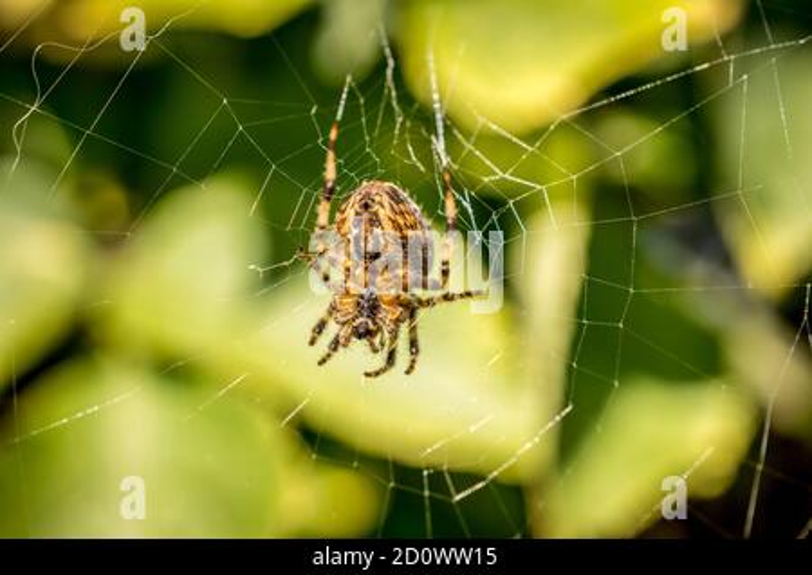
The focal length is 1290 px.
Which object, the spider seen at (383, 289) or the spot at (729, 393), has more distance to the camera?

the spider seen at (383, 289)

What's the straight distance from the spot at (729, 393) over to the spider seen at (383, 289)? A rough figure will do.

4 centimeters

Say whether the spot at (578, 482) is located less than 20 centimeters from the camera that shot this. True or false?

true

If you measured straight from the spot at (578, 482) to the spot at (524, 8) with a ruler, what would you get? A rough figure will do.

4 centimeters

